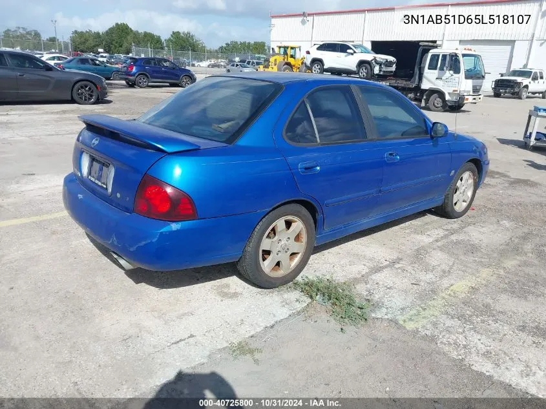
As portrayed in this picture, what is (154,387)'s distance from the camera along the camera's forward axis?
2510 mm

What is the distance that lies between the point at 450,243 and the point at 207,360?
3137 millimetres

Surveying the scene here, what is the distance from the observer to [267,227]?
3.35m

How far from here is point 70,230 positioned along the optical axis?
448 centimetres

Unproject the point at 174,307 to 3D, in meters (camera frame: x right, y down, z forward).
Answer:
(-0.71, 0.74, 3.30)

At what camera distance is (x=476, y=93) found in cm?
1917

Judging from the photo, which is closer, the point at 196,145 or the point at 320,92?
the point at 196,145

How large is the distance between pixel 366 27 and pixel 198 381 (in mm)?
42410

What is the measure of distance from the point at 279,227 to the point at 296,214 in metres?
0.17

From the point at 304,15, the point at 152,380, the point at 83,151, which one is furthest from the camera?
the point at 304,15

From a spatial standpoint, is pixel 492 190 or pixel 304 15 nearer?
pixel 492 190

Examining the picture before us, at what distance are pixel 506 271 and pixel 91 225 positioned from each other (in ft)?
11.9

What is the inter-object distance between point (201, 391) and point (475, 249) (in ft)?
11.0

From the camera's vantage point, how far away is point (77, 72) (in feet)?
46.8

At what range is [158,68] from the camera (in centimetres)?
2362

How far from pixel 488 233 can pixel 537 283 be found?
1241mm

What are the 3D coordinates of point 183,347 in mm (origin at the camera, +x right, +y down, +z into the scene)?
(-557, 891, 2859)

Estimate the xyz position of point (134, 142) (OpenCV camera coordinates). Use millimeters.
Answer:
(-943, -423, 3125)

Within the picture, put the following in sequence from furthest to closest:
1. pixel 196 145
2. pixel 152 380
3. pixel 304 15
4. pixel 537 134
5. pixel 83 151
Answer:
pixel 304 15 → pixel 537 134 → pixel 83 151 → pixel 196 145 → pixel 152 380

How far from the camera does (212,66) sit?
6153 centimetres

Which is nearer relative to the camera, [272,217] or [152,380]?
[152,380]

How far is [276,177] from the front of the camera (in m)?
3.27

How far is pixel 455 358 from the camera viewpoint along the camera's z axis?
115 inches
